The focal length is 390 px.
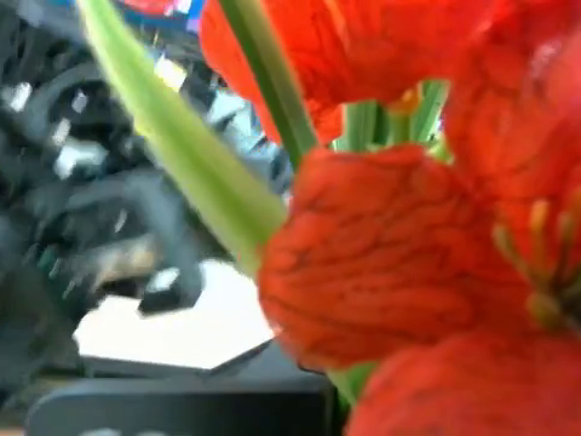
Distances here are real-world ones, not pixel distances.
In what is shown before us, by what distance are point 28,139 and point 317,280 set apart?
0.181 meters

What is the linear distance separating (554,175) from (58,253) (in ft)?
0.584

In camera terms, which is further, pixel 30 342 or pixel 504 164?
pixel 30 342

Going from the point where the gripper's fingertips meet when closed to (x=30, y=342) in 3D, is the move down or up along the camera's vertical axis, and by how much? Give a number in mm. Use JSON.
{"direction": "down", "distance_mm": 32}

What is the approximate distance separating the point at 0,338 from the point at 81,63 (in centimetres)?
14.0

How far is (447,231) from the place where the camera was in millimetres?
58

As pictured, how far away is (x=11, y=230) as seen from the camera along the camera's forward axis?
0.526 ft

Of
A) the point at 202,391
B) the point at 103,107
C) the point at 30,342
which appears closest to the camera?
the point at 202,391

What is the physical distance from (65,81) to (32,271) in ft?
0.355

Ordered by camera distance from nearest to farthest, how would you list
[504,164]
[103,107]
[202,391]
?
[202,391] < [504,164] < [103,107]

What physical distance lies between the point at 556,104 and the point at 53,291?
7.20 inches

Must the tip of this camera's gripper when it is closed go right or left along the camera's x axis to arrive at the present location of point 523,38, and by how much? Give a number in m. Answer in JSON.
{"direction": "right", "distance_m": 0.020}

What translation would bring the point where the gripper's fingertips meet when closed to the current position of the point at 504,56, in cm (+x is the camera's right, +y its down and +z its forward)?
(1.8, -4.4, -5.3)

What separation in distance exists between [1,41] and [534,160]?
0.868 ft

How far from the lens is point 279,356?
0.212 ft

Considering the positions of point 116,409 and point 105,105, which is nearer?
point 116,409

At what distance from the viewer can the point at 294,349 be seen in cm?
6.3

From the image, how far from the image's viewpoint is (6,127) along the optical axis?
176 millimetres

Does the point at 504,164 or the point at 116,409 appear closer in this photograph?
the point at 116,409

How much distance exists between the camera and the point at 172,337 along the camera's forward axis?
445 mm

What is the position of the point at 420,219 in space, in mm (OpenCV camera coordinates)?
(19, 0, 58)

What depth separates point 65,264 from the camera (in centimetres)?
16.8

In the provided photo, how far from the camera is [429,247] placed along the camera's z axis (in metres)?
0.058

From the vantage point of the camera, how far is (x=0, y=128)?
174mm

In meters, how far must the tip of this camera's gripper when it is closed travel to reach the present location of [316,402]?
0.074

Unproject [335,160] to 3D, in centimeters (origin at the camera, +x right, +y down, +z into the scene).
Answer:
(0.7, -0.9, 6.0)

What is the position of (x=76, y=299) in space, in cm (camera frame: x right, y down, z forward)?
(-9.4, 3.6, 17.4)
